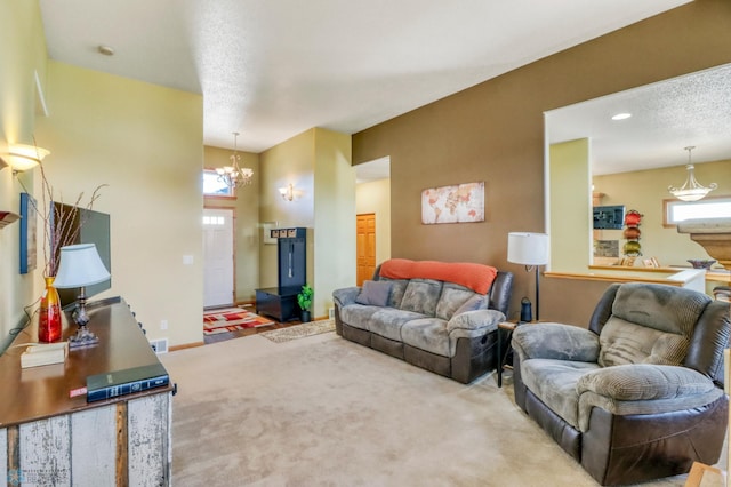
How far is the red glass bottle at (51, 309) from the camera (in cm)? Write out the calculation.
Edges: (50, 276), (50, 343)
Real size ≈ 34.5 cm
Apparent size = 343 - 276 = 67 px
Focal length ≈ 350 px
Distance from the camera = focal length · real size / apparent size = 350 · 34.5 / 67 = 180.2 cm
